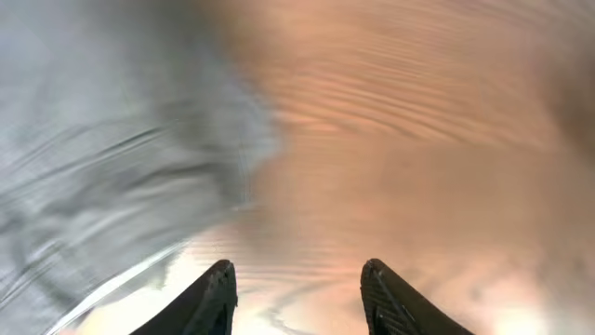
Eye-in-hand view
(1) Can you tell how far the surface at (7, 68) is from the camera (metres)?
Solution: 0.222 m.
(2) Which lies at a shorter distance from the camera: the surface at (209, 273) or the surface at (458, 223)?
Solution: The surface at (209, 273).
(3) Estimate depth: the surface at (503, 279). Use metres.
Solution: 0.460 m.
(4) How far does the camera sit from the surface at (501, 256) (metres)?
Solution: 0.461 m.
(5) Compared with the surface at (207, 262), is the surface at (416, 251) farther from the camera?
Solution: Yes.
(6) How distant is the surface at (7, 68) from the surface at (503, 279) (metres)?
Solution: 0.631 m.
